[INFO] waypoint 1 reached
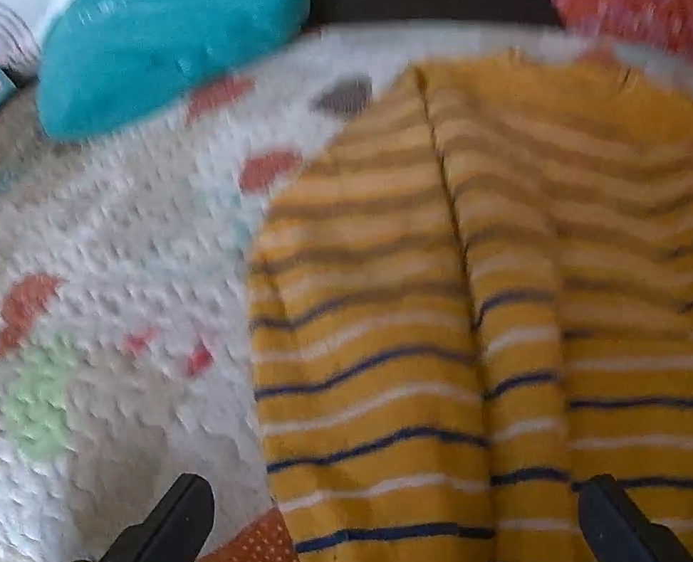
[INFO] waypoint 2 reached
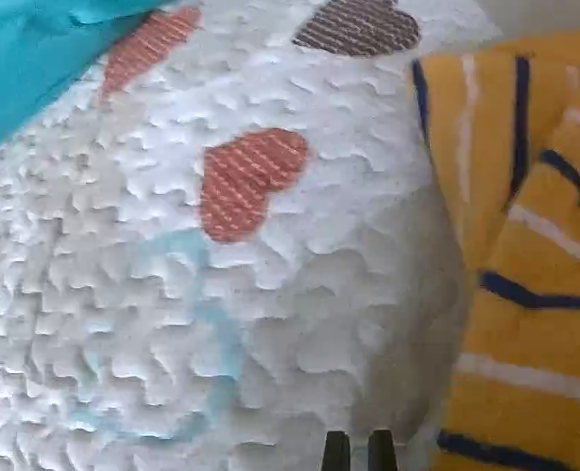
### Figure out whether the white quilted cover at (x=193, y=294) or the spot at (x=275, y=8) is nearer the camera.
The white quilted cover at (x=193, y=294).

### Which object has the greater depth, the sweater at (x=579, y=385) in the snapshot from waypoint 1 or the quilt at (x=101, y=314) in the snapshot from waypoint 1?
The quilt.

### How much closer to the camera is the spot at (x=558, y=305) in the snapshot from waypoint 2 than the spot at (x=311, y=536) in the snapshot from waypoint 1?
69 mm.

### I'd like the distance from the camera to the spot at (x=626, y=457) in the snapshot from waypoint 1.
Approx. 150 mm.

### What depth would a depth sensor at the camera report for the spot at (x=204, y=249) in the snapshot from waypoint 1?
Approx. 313 mm.

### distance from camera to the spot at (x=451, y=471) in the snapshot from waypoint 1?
Approx. 152 mm.

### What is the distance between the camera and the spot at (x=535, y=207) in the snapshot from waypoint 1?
Approx. 236 mm.

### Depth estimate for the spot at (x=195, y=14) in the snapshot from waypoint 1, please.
Approx. 407 mm.

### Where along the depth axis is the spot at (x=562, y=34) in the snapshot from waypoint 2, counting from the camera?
Approx. 156 mm.

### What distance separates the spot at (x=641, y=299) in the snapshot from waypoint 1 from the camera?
Approx. 204 mm.

